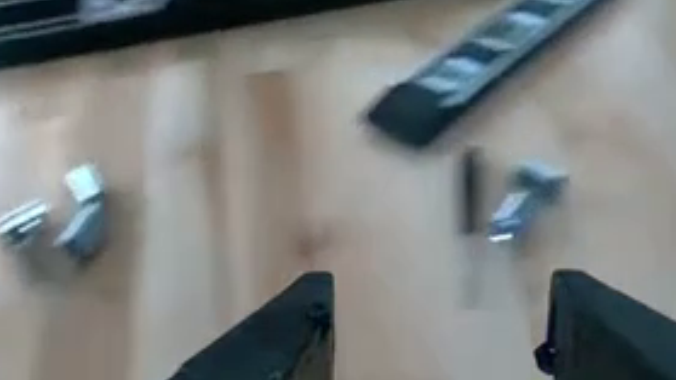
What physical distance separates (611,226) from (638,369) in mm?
302

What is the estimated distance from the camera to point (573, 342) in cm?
9.4

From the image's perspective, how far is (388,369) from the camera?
0.320 metres

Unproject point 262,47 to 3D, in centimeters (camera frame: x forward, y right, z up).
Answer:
(51.8, -4.9, 9.4)

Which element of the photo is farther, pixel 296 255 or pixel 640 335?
pixel 296 255

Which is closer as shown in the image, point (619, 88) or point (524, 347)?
point (524, 347)

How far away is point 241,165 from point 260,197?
0.097 feet

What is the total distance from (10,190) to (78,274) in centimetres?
8.9

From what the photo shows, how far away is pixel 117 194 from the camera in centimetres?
42.5

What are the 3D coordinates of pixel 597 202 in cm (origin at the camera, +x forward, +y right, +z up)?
(37.4, 12.6, -0.6)

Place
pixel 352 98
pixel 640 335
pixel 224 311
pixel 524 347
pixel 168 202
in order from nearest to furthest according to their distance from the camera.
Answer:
pixel 640 335
pixel 524 347
pixel 224 311
pixel 168 202
pixel 352 98

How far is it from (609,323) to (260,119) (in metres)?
0.386

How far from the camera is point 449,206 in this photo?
1.266 feet

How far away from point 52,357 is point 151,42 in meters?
0.259

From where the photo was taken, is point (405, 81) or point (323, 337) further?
point (405, 81)

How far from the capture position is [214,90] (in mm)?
488

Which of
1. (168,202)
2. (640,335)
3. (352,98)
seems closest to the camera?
(640,335)

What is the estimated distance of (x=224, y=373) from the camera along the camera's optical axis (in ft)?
0.242

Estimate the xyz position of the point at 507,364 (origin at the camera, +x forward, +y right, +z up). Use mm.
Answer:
(314, 69, -70)

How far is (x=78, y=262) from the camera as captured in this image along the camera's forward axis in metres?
0.389

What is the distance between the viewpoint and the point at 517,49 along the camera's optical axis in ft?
1.501

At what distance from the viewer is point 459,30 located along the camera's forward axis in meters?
0.504
